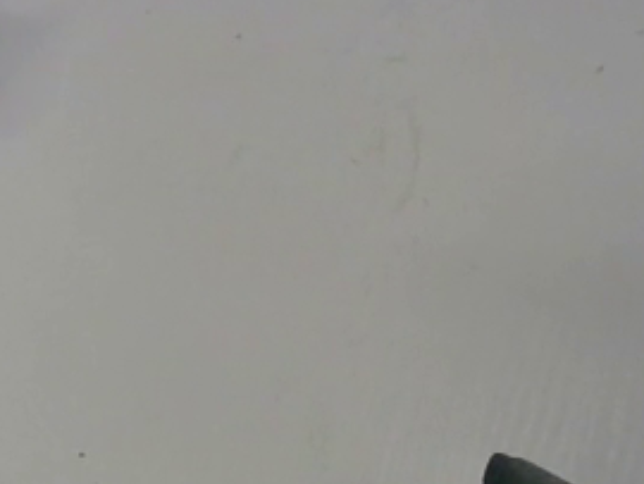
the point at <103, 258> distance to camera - 0.459 metres
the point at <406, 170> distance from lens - 0.364 metres
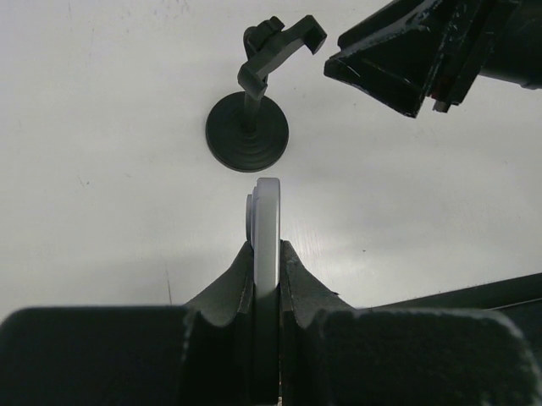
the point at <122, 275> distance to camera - 0.404 metres
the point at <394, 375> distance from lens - 0.030 metres
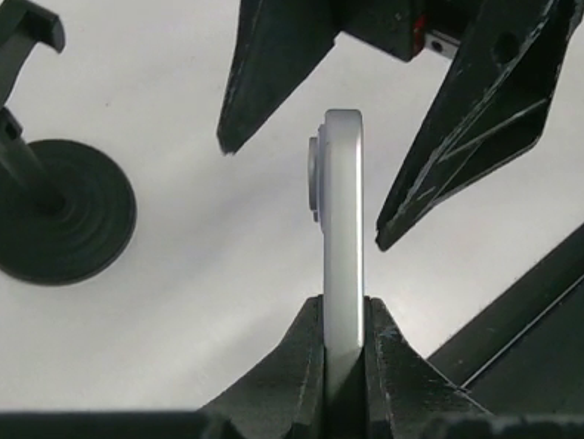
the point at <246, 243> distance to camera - 0.464 metres
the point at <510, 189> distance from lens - 0.510 metres
